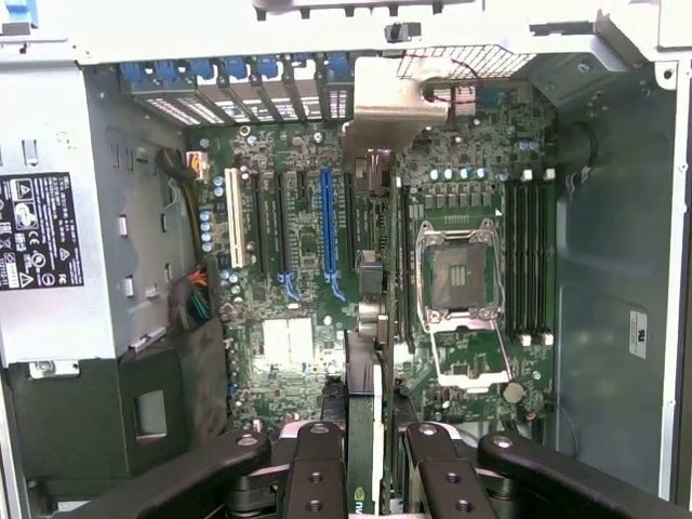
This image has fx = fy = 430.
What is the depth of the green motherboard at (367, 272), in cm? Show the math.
Real size ≈ 30.8 cm
Endpoints: (218, 292), (554, 247)
Apparent size = √((554 - 218)² + (292 - 247)²) = 339 px
Distance from the camera = focal length × real size / apparent size = 430 × 30.8 / 339 = 39.1 cm
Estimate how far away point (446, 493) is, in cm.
8.0
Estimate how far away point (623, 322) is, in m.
0.299
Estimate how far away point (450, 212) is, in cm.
38.2
